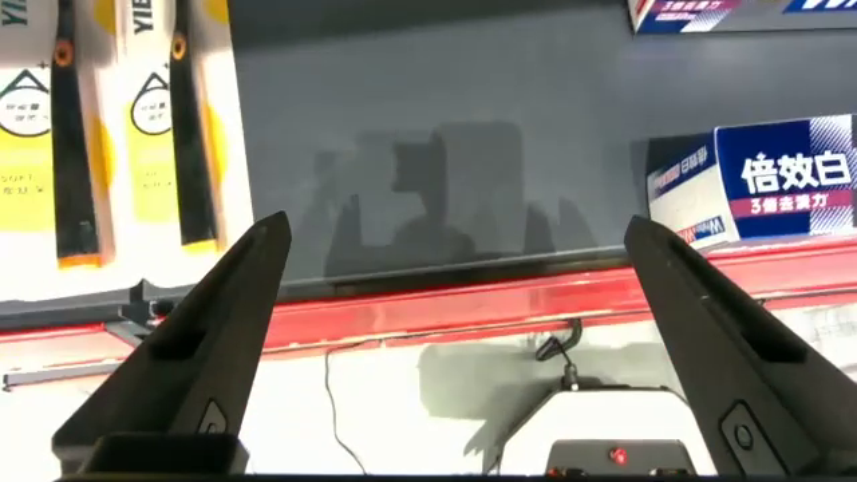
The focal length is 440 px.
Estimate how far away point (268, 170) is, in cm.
22.9
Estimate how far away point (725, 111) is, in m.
0.225
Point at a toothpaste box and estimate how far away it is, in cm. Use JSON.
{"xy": [747, 182], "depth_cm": 16.2}
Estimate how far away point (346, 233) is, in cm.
22.0
